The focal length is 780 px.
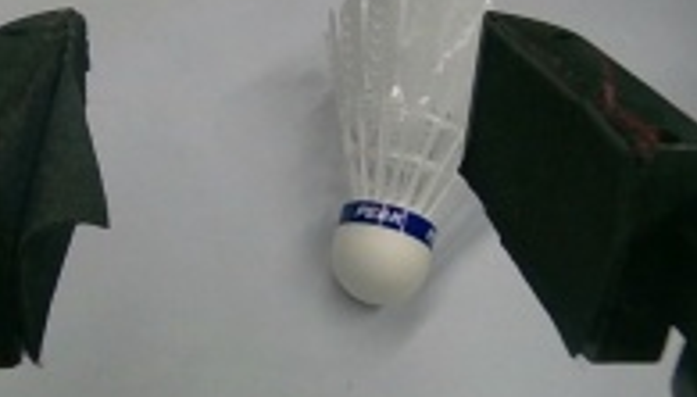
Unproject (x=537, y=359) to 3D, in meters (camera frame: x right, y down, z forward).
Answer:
(0.049, 0.042, 0.221)

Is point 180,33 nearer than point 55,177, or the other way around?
point 55,177

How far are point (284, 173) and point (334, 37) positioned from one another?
0.043m

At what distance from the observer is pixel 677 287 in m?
0.085

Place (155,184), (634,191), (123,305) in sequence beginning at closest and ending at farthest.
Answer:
1. (634,191)
2. (123,305)
3. (155,184)

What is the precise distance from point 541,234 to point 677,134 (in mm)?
22

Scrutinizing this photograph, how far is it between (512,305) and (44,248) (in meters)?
0.163

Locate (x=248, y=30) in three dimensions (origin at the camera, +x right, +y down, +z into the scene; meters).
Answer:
(-0.034, -0.057, 0.257)

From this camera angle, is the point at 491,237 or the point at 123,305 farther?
the point at 491,237

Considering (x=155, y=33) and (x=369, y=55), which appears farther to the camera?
(x=155, y=33)

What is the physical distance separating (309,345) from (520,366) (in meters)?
0.057

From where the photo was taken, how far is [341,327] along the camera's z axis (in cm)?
21.0

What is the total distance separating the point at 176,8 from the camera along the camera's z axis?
0.832 feet

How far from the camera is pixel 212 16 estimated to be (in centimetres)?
25.7

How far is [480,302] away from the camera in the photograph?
0.226 meters

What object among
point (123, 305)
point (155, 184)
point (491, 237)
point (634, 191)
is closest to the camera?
point (634, 191)

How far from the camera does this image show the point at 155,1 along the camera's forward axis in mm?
253

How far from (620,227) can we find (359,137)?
0.131 metres

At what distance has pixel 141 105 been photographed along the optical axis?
23.0 cm

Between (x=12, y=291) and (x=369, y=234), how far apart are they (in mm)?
127

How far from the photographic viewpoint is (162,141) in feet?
0.738

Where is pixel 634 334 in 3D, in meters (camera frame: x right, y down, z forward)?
(0.030, 0.014, 0.089)

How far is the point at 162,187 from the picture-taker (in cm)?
21.7
